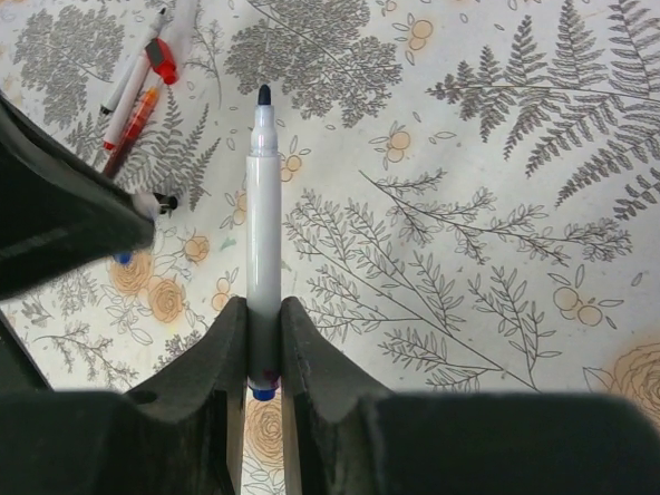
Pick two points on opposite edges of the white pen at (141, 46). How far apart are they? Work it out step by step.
Physical size ≈ 8.8 cm
Endpoints: (102, 112), (164, 8)
Apparent size = √((164 − 102)² + (112 − 8)²) = 121 px
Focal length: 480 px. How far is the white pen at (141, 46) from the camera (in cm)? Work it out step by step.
Depth = focal length × physical size / apparent size = 480 × 8.8 / 121 = 34.9 cm
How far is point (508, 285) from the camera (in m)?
0.210
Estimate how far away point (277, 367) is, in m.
0.129
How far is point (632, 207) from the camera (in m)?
0.191
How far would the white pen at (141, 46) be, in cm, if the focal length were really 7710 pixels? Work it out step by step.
Depth = focal length × physical size / apparent size = 7710 × 8.8 / 121 = 560.7 cm
